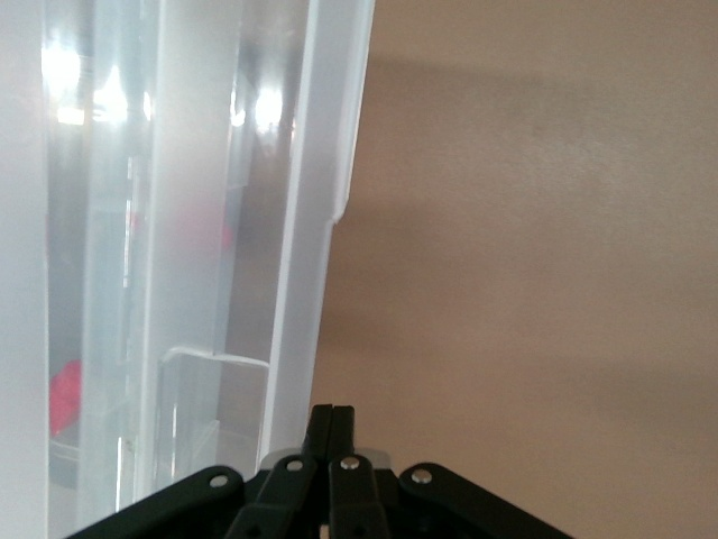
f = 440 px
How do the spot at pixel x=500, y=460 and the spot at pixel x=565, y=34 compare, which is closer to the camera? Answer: the spot at pixel x=565, y=34
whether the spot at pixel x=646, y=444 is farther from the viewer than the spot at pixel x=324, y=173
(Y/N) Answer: Y
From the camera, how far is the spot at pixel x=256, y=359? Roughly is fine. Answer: 306 millimetres
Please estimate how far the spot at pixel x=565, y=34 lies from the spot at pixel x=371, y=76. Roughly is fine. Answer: 122 millimetres
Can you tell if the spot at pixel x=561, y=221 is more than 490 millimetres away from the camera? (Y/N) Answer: N
